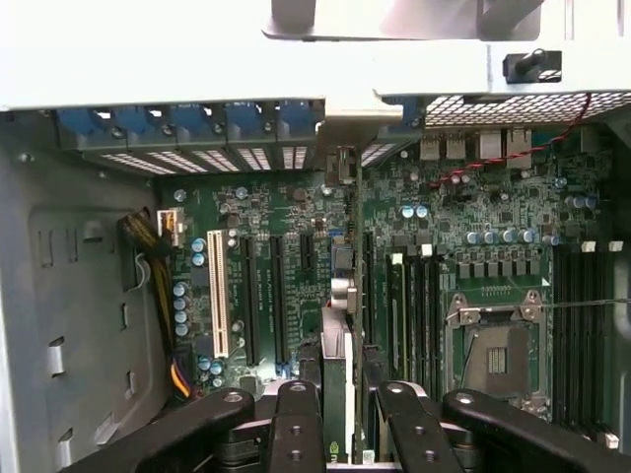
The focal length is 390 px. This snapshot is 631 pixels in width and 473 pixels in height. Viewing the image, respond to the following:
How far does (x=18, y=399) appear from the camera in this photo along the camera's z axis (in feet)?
0.425

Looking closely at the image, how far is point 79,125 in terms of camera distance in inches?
5.74

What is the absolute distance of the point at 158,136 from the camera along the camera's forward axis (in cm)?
15.7

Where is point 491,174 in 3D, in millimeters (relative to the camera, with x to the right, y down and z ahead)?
(127, -48, 276)

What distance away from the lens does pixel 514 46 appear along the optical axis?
0.406 ft

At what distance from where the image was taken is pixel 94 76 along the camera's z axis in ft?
0.374

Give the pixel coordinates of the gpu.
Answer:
(335, 384)

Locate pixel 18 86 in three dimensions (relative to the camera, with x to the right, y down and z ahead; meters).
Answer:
(-0.088, -0.046, 0.114)

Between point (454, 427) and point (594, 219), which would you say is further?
point (594, 219)

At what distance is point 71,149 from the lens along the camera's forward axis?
0.157m

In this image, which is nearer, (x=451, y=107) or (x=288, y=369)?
(x=451, y=107)

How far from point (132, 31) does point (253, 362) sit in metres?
0.248

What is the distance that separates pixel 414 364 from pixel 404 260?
3.07 inches

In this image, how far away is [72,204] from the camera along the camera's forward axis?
166 mm

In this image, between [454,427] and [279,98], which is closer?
[454,427]

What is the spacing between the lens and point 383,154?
0.207 meters

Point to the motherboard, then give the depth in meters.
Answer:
(433, 212), 0.276 meters

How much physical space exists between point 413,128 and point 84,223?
0.152 meters

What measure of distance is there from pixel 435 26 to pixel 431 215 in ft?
0.458
